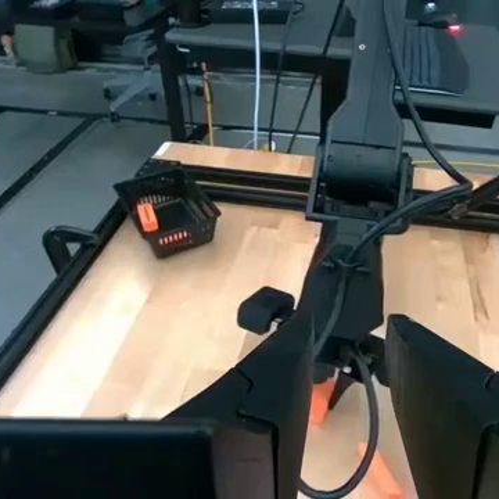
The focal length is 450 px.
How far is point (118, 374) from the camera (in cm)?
50.1
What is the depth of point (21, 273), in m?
1.799
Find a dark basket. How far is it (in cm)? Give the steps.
Position in the image: (165, 216)
Endpoints: (138, 229), (199, 188)
Size in pixels = sqrt((199 - 138)**2 + (229 - 188)**2) = 73 px
Real size ~ 11.5 cm
Distance from the camera = focal length * real size / size in pixels = 450 * 11.5 / 73 = 70.9 cm
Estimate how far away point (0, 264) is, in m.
1.837
